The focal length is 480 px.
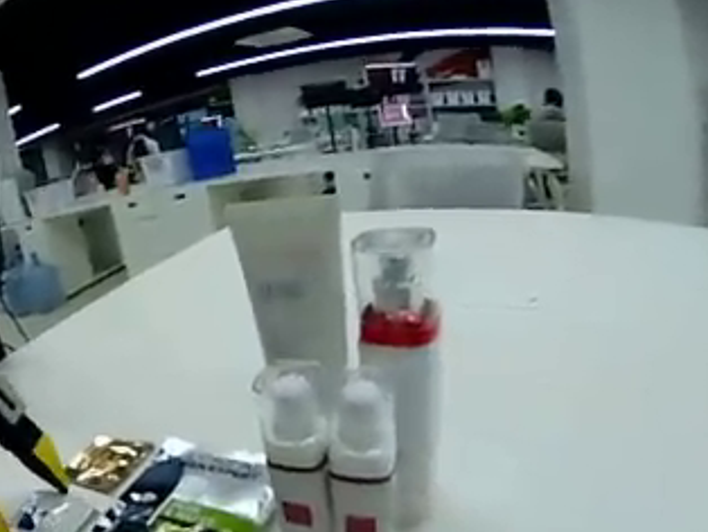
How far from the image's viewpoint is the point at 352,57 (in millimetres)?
5844

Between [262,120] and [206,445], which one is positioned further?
[262,120]

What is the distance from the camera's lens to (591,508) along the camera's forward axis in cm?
24.3

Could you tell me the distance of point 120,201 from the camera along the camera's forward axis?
9.256ft

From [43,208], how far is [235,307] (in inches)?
138.56

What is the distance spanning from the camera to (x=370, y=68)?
4.780 meters

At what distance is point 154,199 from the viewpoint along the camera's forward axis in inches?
107.88

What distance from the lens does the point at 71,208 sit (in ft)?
10.114

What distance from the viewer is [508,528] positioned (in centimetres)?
23.7

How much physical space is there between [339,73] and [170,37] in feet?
7.315

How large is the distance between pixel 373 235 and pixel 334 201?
0.024 m

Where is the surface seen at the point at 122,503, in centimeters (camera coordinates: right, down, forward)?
(-15.6, 16.1, 26.5)

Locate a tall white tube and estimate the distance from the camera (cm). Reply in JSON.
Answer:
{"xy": [291, 296], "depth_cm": 23.6}

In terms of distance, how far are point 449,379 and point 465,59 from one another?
6341 millimetres

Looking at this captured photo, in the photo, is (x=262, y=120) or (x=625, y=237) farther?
(x=262, y=120)

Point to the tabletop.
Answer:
(659, 420)

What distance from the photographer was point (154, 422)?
0.372 m

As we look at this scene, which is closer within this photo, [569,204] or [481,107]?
[569,204]

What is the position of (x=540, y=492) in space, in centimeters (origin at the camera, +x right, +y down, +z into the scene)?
(12.7, 13.4, 26.3)
